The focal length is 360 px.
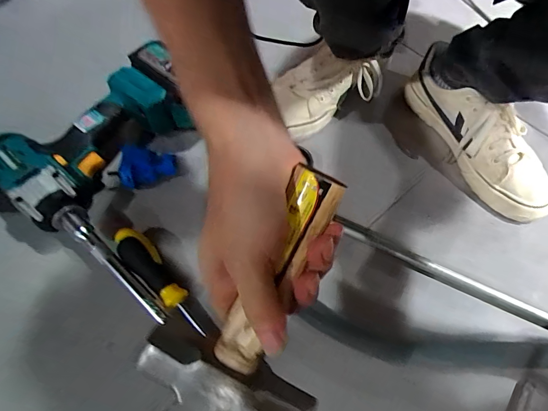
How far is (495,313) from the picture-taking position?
0.372m

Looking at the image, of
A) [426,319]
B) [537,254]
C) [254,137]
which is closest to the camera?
[254,137]

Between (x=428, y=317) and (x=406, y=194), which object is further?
(x=406, y=194)

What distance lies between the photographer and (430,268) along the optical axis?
405 mm

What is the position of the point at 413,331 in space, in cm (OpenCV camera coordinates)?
(14.6, 13.1, 36.8)

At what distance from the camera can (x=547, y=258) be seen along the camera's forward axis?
41.3 centimetres

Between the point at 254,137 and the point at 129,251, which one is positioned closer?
the point at 254,137

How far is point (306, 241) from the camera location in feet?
0.681

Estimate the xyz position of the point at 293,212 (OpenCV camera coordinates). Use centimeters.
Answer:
(1.2, 0.4, 20.9)

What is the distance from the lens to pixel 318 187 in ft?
0.665

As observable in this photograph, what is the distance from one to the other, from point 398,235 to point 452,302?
9.4cm

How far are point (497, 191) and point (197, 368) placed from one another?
0.401m

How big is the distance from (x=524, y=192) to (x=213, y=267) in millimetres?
399

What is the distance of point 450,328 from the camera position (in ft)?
1.210

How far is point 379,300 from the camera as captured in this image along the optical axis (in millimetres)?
382

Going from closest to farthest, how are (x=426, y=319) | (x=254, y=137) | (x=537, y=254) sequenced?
(x=254, y=137) → (x=426, y=319) → (x=537, y=254)

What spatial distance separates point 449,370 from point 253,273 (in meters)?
0.268

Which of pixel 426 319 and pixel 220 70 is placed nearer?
pixel 220 70

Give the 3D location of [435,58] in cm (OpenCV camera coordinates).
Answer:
(22.1, -20.0, 47.6)

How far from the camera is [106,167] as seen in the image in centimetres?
46.7

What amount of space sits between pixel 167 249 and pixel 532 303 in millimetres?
420

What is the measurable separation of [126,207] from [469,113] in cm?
43.9

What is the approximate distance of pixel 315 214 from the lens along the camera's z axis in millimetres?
205
